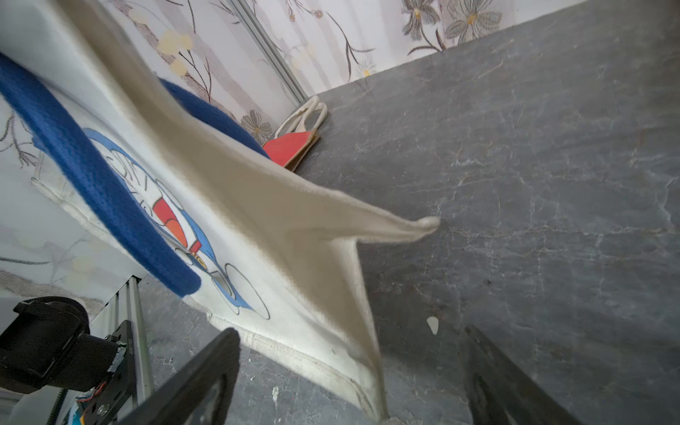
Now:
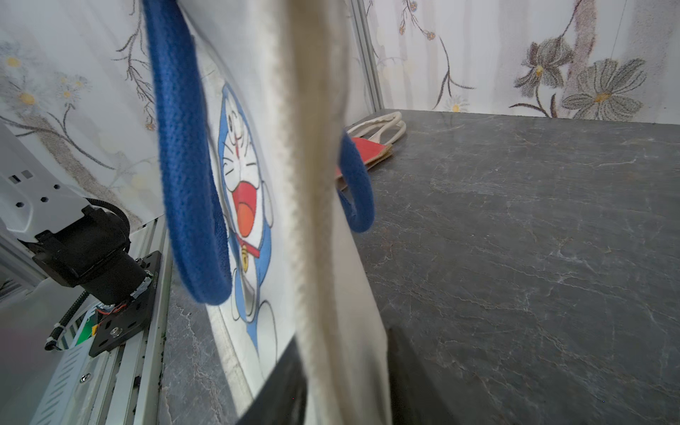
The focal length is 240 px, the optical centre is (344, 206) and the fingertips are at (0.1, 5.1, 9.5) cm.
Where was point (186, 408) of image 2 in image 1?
out of view
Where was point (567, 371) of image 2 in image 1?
[472, 249]
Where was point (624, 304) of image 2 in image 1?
[504, 180]
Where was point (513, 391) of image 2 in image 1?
[437, 283]
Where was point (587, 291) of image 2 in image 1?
[479, 182]
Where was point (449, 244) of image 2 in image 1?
[377, 193]
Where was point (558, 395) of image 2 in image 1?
[468, 269]
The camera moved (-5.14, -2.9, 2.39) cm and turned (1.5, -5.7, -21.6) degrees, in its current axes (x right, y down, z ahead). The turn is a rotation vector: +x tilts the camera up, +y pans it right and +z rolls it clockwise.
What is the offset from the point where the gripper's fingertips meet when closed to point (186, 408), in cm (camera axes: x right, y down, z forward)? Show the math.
In image 1: out of view, so can't triangulate
Estimated depth ≈ 23.7 cm
Right of the camera ≈ -15.8 cm
Down from the camera ≈ 18.7 cm
Offset = (right, down, depth) - fingertips = (-15.8, 18.7, 23.7) - (0.1, 5.1, 9.5) = (-15.9, 13.6, 14.2) cm
Would the fingertips close on that exact spot? no
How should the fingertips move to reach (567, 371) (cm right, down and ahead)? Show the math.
In image 1: (472, 249)
Lens distortion: small
With the camera's turn undone = (472, 249) rotated by (-1.5, 5.7, 21.6) degrees = (477, 310)
Shift in x = 477 - 567 = -90 px
Pixels from centre = 477 - 344 = 133 px
Depth = (focal length × move right - pixels from centre × move ahead) / shift = (240 × (-5.14) - 133 × 2.39) / (-90) = (-1233.6 - 317.87) / (-90) = -1551.47 / (-90) = 17.2 cm
Right of the camera ≈ 16.0 cm
Down from the camera ≈ 11.1 cm
Offset = (right, down, depth) - fingertips = (16.0, 11.1, 17.2) - (0.1, 5.1, 9.5) = (15.9, 6.0, 7.7) cm
Would the fingertips close on that exact spot? no
